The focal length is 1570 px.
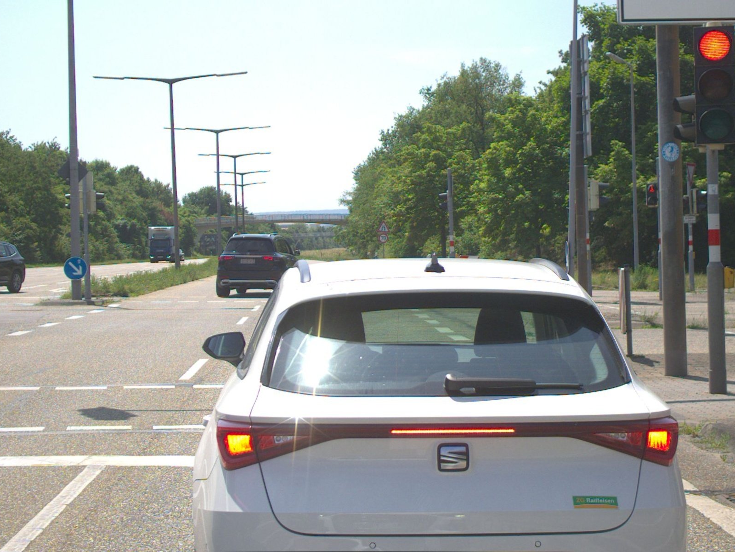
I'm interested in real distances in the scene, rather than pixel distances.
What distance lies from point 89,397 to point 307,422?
35.7 ft

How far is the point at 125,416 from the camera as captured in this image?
13.8m

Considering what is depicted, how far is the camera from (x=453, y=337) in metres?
5.17

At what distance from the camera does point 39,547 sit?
7.93 m

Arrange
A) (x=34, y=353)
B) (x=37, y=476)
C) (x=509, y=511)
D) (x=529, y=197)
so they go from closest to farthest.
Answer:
(x=509, y=511) → (x=37, y=476) → (x=34, y=353) → (x=529, y=197)

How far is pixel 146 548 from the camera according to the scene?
7.82 m

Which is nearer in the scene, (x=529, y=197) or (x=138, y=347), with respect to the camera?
(x=138, y=347)

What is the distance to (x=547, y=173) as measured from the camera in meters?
65.2

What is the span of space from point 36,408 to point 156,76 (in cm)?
5657

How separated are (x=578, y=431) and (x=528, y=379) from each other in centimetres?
26

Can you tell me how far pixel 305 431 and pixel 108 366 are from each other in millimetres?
14627

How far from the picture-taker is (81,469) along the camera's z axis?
10.6m

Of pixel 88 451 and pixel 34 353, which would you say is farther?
pixel 34 353

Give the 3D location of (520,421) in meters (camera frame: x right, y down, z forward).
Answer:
(0.47, 0.44, 4.80)

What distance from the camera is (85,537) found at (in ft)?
27.0

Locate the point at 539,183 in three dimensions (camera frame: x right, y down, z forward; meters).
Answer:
(7.04, -3.78, 64.72)

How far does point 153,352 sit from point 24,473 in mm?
11515

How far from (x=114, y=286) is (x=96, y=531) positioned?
37.5 meters

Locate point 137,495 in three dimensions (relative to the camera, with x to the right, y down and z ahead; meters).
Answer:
(-1.39, 1.31, 9.51)

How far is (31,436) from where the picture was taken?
40.1 ft

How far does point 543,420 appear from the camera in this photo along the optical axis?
481 cm

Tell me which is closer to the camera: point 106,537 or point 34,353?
point 106,537

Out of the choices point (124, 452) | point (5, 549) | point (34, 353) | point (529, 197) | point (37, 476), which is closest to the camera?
point (5, 549)
